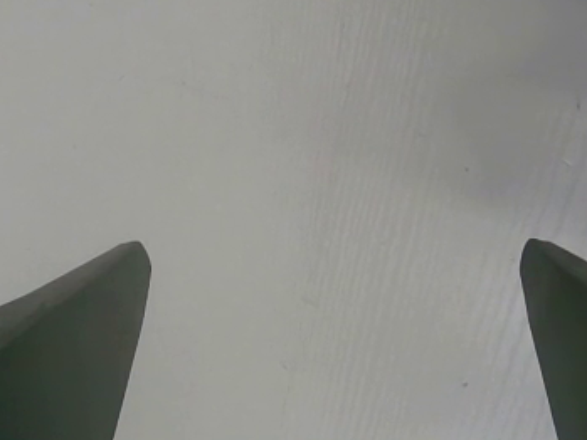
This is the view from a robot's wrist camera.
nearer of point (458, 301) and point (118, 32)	point (458, 301)
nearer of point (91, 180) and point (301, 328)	point (301, 328)
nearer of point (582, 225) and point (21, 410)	point (21, 410)
